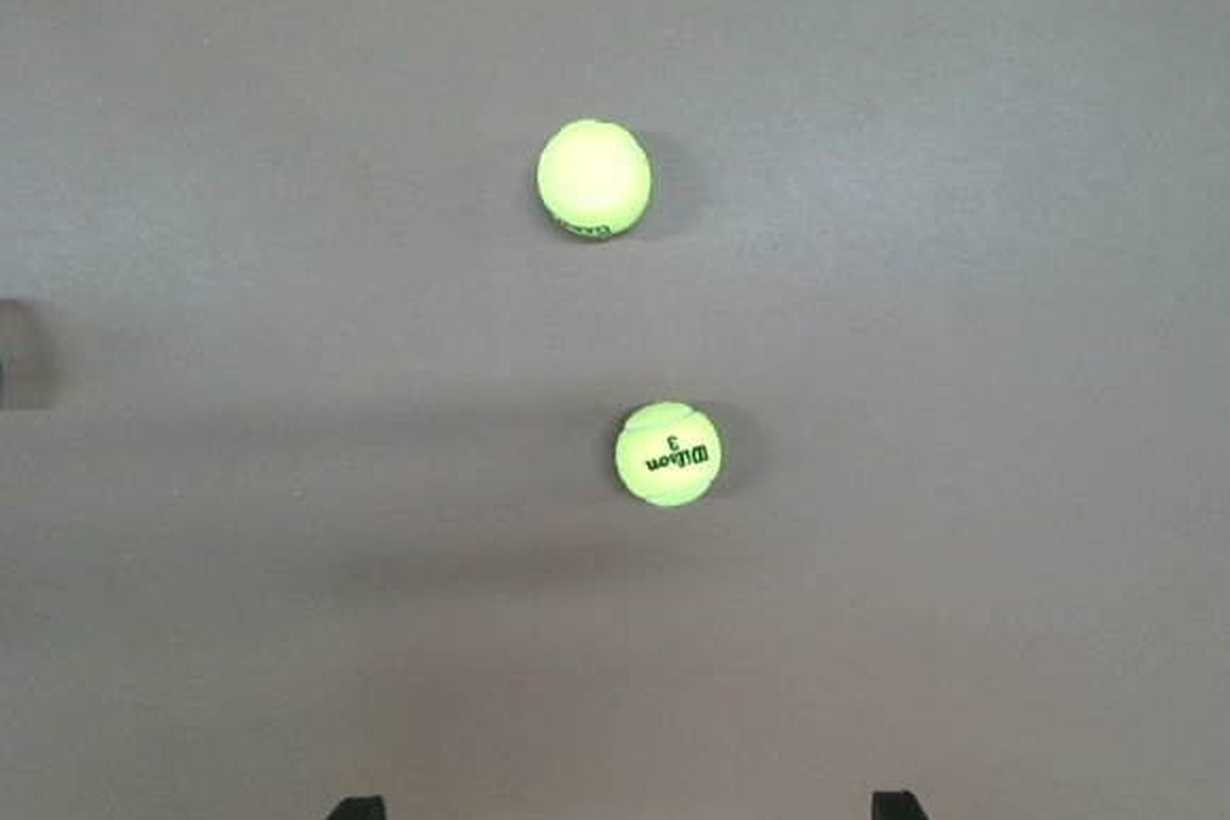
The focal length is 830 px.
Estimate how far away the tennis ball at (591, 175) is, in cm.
47.5
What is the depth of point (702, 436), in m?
0.521
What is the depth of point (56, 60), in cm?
52.5
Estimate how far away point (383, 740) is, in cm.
64.8
